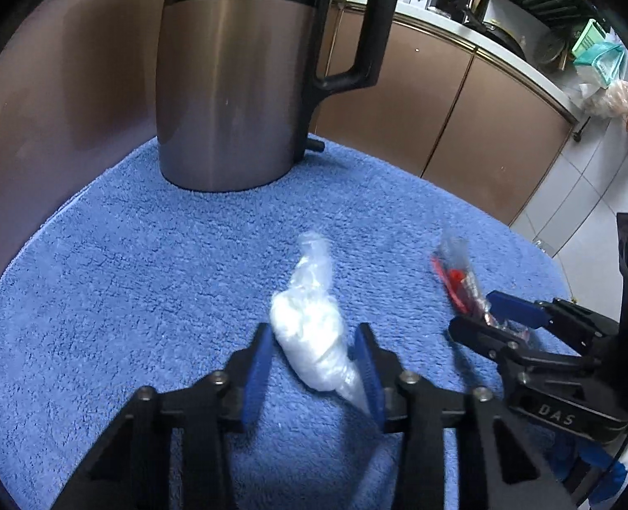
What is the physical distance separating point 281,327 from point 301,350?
0.014 meters

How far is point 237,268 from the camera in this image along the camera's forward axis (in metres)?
0.157

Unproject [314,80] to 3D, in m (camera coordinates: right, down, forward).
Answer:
(0.001, -0.151, 0.181)

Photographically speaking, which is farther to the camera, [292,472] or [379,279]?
[379,279]

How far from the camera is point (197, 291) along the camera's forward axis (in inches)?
5.55

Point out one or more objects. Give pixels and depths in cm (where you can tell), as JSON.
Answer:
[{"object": "blue towel", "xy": [153, 274], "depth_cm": 14.1}, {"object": "black handle", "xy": [372, 44]}, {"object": "white plastic wad", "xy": [310, 324], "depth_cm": 11.1}, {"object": "wrapper", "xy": [454, 274], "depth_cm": 16.2}]

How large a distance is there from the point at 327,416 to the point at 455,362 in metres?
0.092

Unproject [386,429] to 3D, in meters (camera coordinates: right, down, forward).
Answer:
(0.023, 0.055, 0.064)

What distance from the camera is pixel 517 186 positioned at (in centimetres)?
70.7

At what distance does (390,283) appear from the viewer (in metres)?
0.171

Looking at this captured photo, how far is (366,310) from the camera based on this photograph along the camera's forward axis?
0.505ft

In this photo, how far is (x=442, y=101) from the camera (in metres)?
0.647

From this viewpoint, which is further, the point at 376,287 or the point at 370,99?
the point at 370,99

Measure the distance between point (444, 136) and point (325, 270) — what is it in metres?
0.854

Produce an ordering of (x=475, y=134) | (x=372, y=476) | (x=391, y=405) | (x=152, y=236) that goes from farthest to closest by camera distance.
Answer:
(x=475, y=134) > (x=152, y=236) > (x=372, y=476) > (x=391, y=405)

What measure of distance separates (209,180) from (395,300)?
17.3 cm

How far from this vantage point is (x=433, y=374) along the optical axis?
13.0 centimetres

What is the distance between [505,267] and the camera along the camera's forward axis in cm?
21.2
